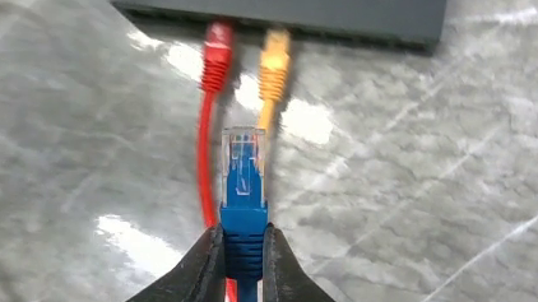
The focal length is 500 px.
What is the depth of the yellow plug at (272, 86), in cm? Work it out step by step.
Real size ≈ 4.9 cm
Endpoints: (268, 133), (278, 30)
Size in the image = √((278 − 268)² + (133 − 30)²) = 103 px
Depth = focal length × real size ÷ size in the image = 500 × 4.9 ÷ 103 = 23.8 cm
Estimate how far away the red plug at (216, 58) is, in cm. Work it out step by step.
Real size ≈ 3.5 cm
Endpoints: (214, 93), (220, 22)
Size in the image = √((220 − 214)² + (93 − 22)²) = 71 px
Depth = focal length × real size ÷ size in the image = 500 × 3.5 ÷ 71 = 24.6 cm
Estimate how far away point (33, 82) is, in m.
0.28
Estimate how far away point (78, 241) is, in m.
0.27
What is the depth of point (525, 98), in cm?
23.2
